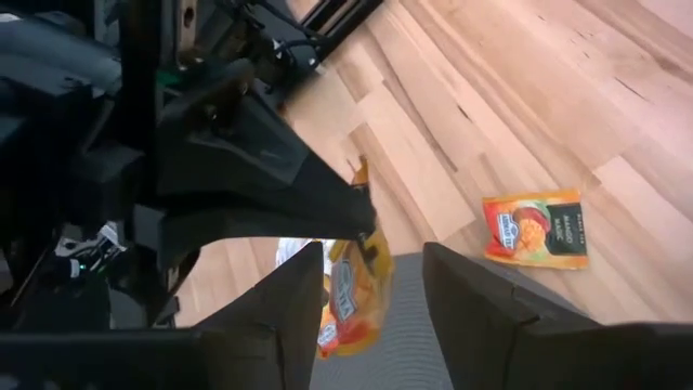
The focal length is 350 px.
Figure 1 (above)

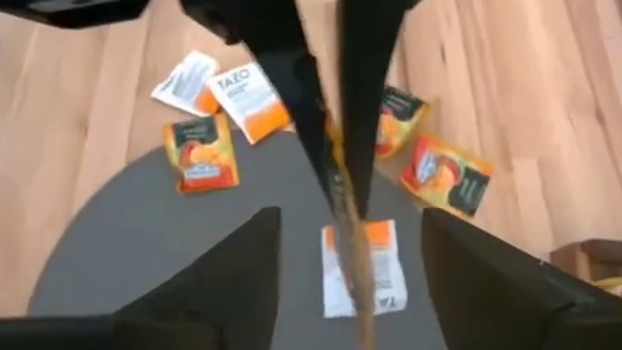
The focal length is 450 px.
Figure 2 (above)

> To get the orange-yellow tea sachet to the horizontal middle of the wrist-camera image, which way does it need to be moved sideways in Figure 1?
left
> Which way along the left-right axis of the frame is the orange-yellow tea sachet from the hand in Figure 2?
left
